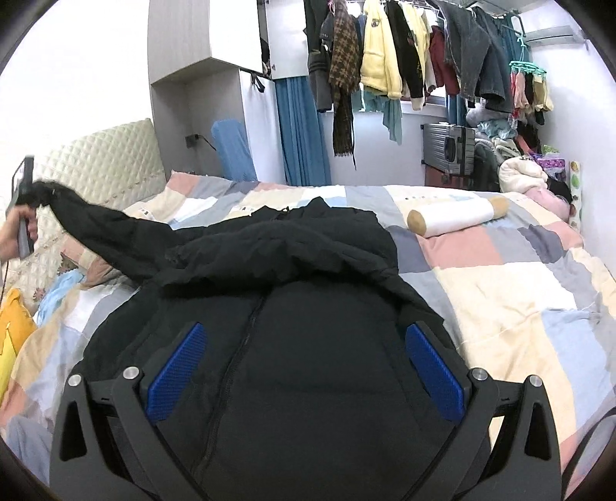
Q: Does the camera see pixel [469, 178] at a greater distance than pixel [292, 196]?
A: yes
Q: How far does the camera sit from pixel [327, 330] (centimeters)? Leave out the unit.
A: 28.0
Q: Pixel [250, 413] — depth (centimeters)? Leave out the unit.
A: 18.5
